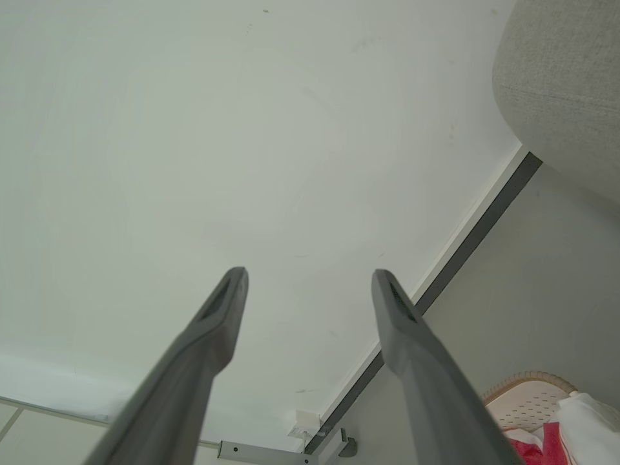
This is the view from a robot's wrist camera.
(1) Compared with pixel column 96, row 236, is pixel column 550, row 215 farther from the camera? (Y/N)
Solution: N
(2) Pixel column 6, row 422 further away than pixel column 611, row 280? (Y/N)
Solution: Y
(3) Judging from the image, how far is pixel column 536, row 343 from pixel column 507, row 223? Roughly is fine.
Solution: 27 cm
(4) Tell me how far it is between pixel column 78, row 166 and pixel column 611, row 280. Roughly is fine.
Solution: 94 cm
